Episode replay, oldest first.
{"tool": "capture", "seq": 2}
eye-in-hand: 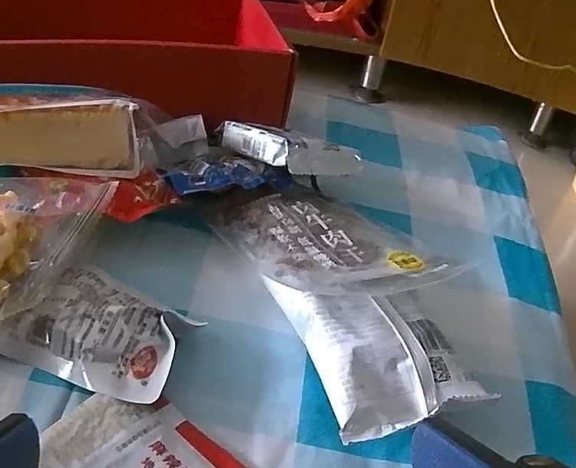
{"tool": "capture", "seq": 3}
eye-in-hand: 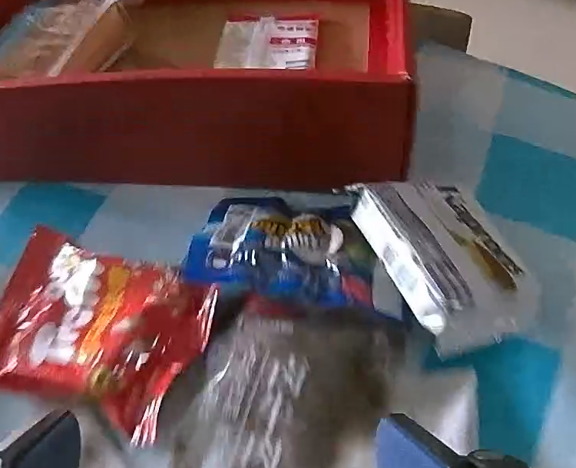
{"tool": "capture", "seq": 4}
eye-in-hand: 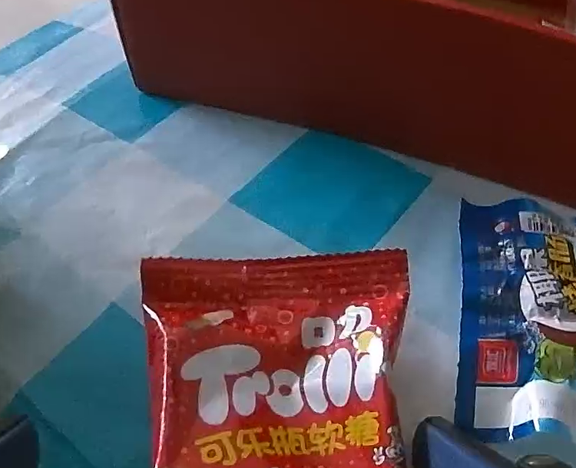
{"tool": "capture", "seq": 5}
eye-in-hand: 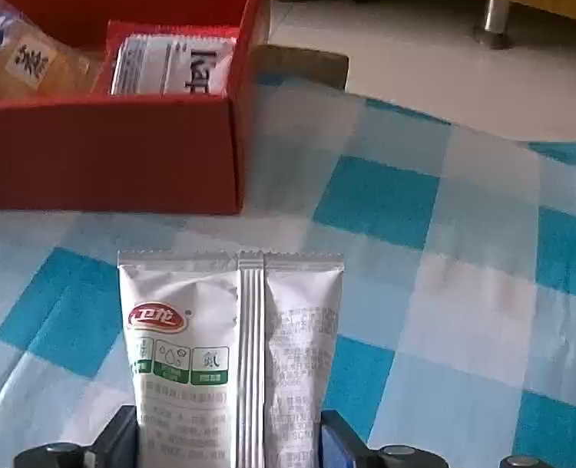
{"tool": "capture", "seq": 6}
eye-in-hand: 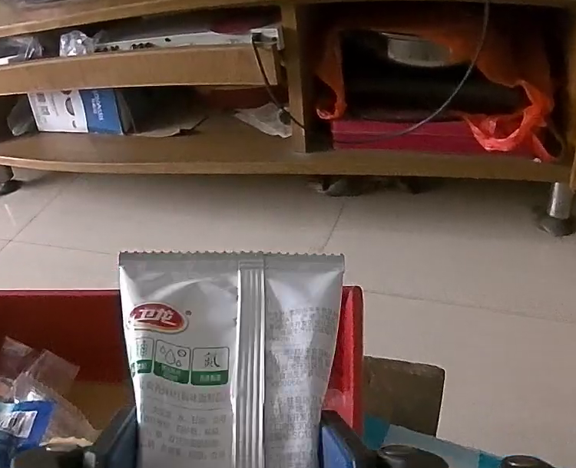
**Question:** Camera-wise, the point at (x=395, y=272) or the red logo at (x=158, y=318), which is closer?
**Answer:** The red logo at (x=158, y=318).

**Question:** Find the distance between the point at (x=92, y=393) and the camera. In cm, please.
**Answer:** About 33.2 cm.

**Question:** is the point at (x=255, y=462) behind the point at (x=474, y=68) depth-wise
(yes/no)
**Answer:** No.

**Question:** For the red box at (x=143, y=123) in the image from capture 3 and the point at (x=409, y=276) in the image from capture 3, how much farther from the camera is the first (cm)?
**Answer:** About 4.7 cm.

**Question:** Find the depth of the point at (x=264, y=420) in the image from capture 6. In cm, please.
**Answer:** About 13.2 cm.

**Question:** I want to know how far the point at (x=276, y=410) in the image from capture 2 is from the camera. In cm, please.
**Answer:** About 22.5 cm.

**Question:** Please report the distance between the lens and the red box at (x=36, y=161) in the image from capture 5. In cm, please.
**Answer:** About 25.1 cm.

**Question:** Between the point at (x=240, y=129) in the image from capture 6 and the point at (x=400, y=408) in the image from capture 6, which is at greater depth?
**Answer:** The point at (x=240, y=129) in the image from capture 6.

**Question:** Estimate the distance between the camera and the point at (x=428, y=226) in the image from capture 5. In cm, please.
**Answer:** About 27.6 cm.

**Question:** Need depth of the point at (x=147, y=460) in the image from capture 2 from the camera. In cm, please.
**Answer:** About 18.8 cm.

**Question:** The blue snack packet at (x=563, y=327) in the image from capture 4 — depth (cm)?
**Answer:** About 15.1 cm.

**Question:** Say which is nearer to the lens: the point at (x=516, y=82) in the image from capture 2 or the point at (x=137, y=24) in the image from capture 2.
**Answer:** The point at (x=137, y=24) in the image from capture 2.

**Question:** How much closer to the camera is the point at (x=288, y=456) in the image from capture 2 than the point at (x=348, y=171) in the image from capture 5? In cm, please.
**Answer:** 9.3 cm.

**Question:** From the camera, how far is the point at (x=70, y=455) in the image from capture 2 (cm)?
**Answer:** About 18.3 cm.

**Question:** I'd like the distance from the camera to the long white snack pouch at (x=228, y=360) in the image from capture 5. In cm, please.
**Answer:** About 14.2 cm.

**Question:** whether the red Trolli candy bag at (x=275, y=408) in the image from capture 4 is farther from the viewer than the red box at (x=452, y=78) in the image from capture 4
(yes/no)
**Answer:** No.

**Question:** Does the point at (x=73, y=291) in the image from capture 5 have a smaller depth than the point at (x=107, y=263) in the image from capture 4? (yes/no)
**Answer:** No.

